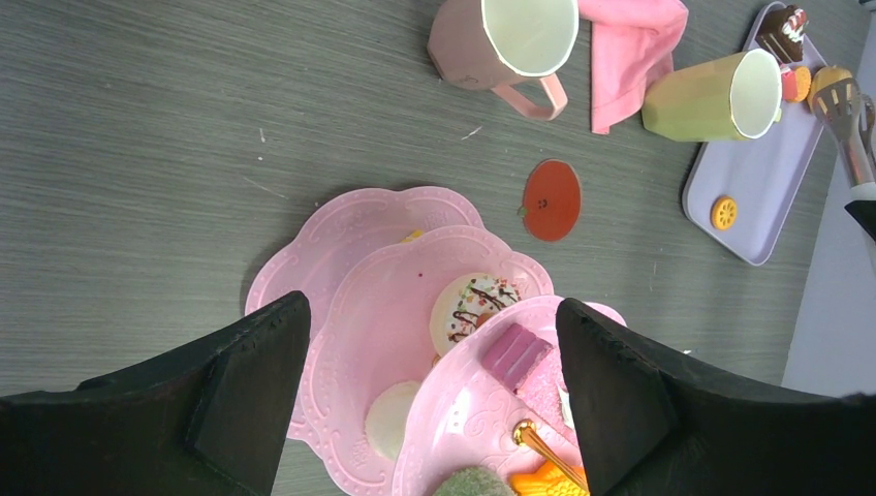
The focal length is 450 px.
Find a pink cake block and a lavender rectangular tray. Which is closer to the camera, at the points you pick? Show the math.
Pink cake block: at (519, 350), depth ≈ 19.7 cm
Lavender rectangular tray: at (752, 171), depth ≈ 61.7 cm
Comparison: 19.7 < 61.7
Closer to the camera: pink cake block
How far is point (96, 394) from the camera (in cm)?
6.4
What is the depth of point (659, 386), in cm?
8.0
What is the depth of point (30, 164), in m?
0.29
